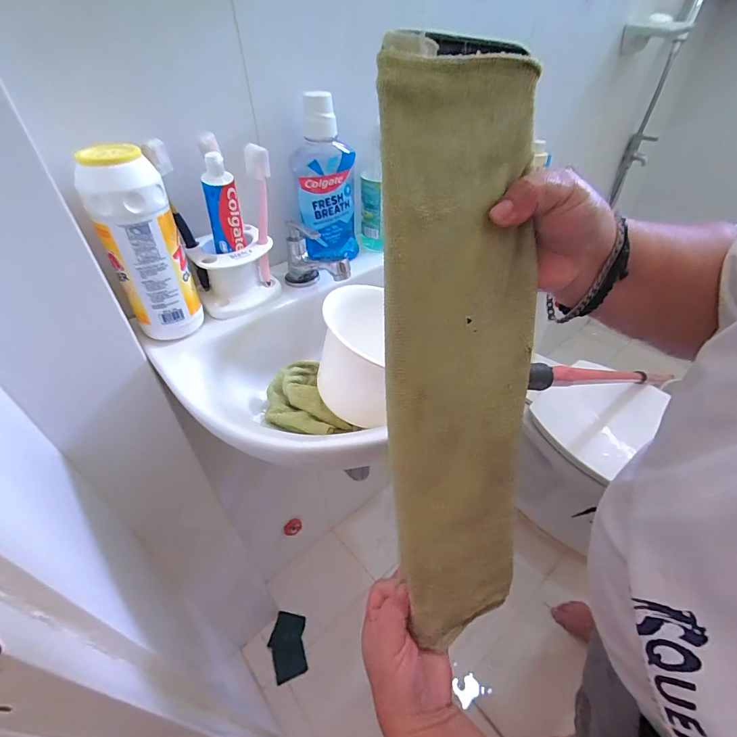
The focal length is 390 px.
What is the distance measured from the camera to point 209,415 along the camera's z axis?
1.281 feet

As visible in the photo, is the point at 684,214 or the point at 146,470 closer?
the point at 146,470

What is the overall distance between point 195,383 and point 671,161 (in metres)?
1.549

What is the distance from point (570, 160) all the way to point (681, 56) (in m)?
0.320

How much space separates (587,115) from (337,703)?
1.645 m

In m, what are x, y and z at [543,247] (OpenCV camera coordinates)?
(0.109, -0.076, 0.244)

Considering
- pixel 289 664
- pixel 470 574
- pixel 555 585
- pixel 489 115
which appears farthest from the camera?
pixel 555 585

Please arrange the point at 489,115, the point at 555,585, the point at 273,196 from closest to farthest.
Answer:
the point at 489,115 < the point at 273,196 < the point at 555,585

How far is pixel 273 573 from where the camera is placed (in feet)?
3.455

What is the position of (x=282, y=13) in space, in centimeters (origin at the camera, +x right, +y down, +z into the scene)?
(-11.4, -47.0, 51.7)

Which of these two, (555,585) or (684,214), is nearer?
(555,585)

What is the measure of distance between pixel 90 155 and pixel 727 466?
1.706 feet

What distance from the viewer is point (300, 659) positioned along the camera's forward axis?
0.925 m

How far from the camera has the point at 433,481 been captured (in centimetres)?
27.2

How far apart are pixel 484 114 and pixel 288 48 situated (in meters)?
0.532

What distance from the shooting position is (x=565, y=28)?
797 mm

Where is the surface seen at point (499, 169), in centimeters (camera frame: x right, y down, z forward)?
(7.5, -11.4, 22.5)

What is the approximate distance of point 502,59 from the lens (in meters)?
0.201

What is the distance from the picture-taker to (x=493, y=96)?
0.691 ft

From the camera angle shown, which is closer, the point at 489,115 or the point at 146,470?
the point at 489,115

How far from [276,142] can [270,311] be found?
21.5cm

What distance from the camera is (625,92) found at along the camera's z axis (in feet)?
3.529

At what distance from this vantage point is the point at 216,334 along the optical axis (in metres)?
0.501
